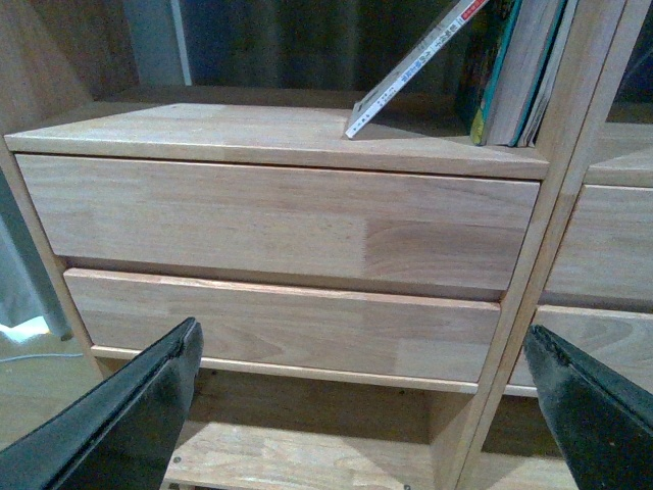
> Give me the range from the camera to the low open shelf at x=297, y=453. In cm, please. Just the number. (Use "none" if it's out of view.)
83.1
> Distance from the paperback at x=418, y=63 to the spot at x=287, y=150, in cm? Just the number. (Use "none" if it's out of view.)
14.7
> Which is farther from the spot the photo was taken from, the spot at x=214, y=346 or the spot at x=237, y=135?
spot at x=214, y=346
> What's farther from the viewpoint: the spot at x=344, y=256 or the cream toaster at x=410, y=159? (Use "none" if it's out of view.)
none
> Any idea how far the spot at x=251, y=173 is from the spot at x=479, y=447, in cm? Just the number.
55.1
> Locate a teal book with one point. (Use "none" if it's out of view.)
x=515, y=66
